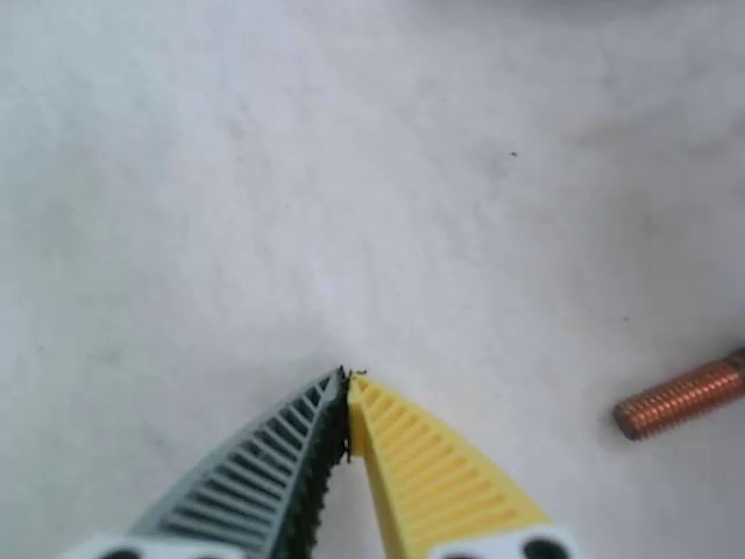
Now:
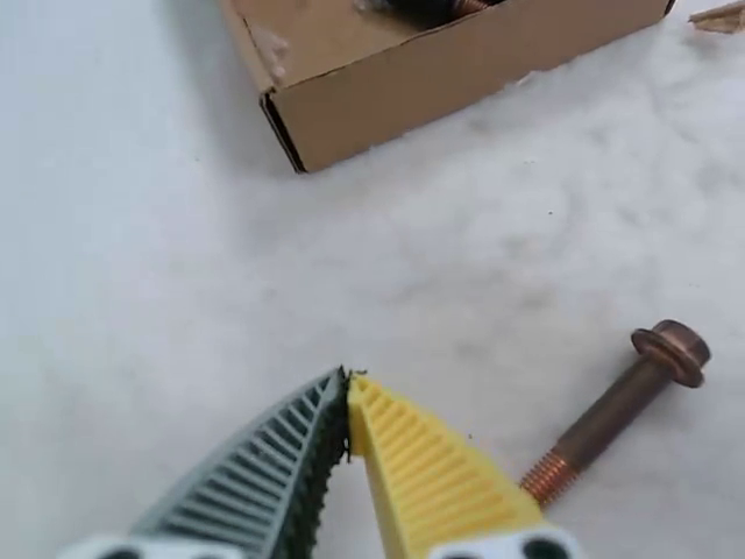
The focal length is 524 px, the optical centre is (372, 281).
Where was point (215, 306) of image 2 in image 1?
[355, 89]
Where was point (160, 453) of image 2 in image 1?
[262, 234]
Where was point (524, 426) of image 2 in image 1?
[680, 331]
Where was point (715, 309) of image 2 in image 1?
out of view
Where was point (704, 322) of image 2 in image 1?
out of view
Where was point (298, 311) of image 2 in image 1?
[453, 125]
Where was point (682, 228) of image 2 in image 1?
out of view
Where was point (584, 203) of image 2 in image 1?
out of view
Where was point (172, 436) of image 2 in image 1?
[280, 220]
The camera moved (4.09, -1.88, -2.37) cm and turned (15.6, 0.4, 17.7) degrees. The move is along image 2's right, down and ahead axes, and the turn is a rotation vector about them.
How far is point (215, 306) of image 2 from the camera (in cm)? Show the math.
Same point in image 1: (355, 89)
Lens distortion: small
With the camera's turn undone = (355, 89) rotated by (-15.6, -0.4, -17.7) degrees = (319, 251)
Disparity in x = 319 - 215 = 104 px
Pixels from centre = 319 - 372 = -53 px
Depth = (focal length * move right - pixels from centre * move ahead) / disparity = (524 * 4.09 - (-53) * (-2.37)) / 104 = (2143.16 - 125.61) / 104 = 2017.55 / 104 = 19.4 cm
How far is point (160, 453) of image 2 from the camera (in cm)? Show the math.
Same point in image 1: (262, 234)
Lens distortion: small
With the camera's turn undone = (262, 234) rotated by (-15.6, -0.4, -17.7) degrees = (269, 413)
Disparity in x = 269 - 160 = 109 px
Pixels from centre = 269 - 372 = -103 px
Depth = (focal length * move right - pixels from centre * move ahead) / disparity = (524 * 4.09 - (-103) * (-2.37)) / 109 = (2143.16 - 244.11) / 109 = 1899.05 / 109 = 17.4 cm
